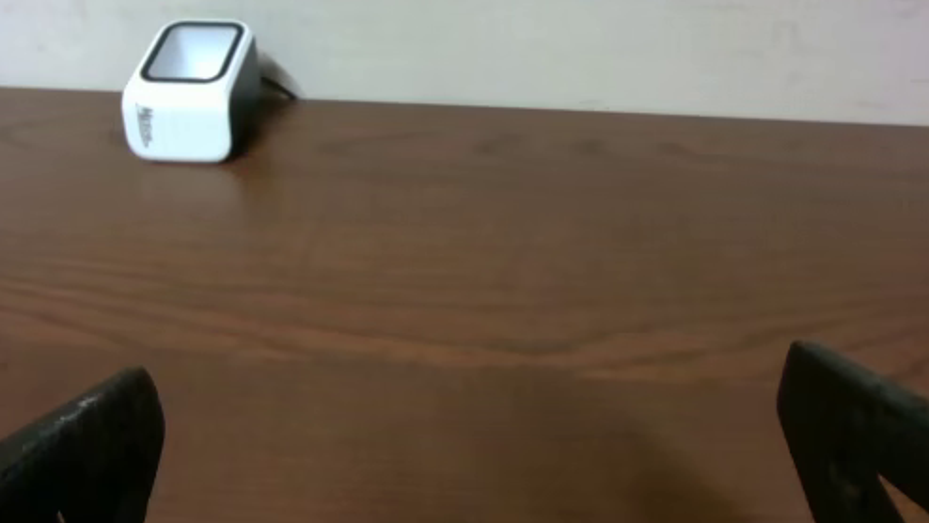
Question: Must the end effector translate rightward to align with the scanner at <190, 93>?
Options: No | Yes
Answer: No

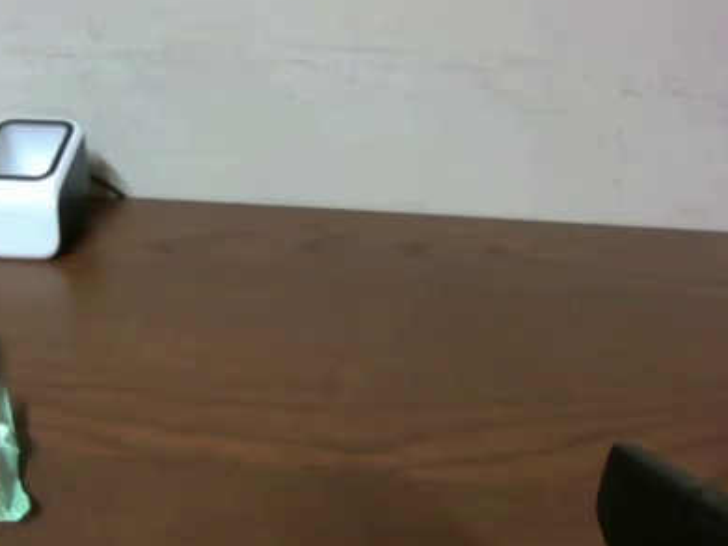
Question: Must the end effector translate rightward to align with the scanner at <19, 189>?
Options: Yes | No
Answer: No

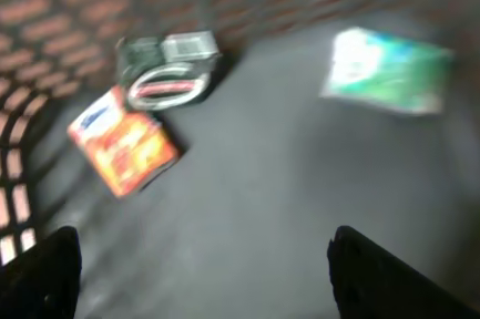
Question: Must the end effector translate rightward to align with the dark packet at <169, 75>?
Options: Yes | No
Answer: No

